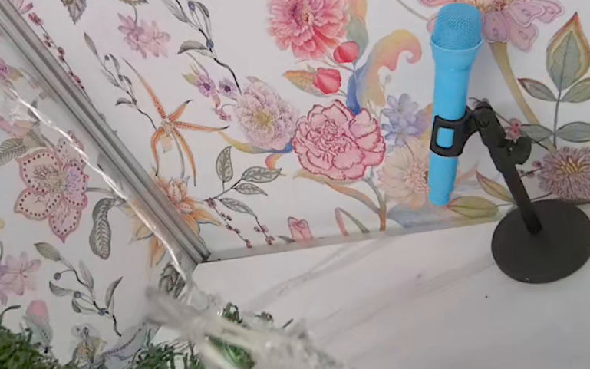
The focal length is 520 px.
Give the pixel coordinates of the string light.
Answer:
(196, 313)

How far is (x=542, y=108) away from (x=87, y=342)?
801 millimetres

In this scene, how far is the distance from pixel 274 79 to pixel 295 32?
3.32 inches

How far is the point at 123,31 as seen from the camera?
78.0 centimetres

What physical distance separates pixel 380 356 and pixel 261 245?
407 mm

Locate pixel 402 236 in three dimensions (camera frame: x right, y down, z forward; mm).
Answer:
(157, 68, 765)

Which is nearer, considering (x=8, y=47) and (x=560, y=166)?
(x=560, y=166)

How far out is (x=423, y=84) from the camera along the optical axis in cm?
63.0

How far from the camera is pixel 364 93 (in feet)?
2.208

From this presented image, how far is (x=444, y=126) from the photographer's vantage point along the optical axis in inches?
21.51

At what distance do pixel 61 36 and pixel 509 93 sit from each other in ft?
2.303

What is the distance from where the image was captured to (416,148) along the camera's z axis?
27.46 inches

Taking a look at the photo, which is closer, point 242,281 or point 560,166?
point 560,166

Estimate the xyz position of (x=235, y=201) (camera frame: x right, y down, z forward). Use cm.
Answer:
(-11.1, 2.5, 94.5)

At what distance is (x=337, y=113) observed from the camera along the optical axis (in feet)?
2.341

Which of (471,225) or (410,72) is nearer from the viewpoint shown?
(410,72)

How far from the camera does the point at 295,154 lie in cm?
80.3

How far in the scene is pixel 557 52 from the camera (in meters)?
0.542
